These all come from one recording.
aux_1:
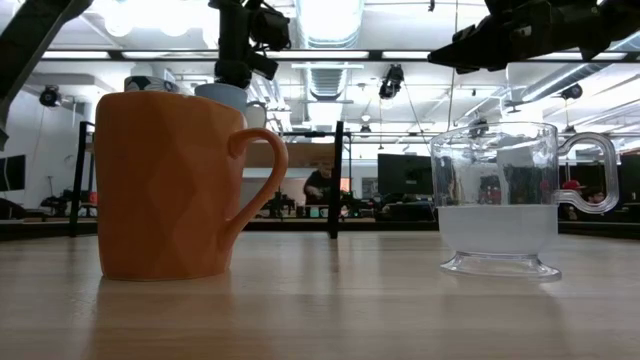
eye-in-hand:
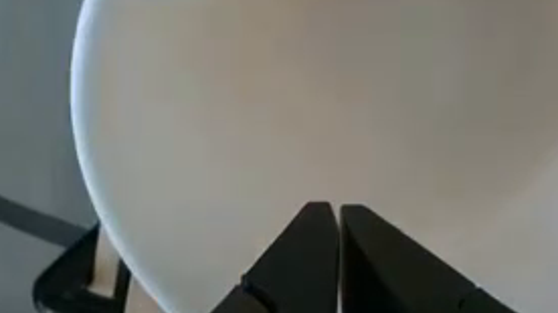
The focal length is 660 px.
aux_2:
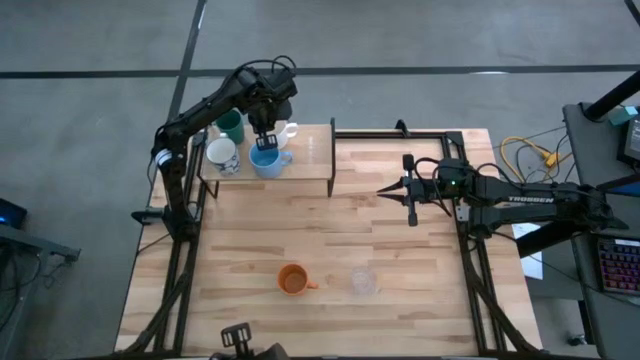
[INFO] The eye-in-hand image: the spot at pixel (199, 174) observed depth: 12.2 cm
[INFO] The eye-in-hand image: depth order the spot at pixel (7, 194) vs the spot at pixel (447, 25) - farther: the spot at pixel (7, 194)
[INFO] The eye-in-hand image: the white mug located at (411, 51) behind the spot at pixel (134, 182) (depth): 2.7 cm
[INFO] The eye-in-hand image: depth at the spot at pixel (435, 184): 13.8 cm
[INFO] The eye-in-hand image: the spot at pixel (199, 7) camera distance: 11.1 cm
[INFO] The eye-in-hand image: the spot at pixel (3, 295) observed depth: 164.5 cm
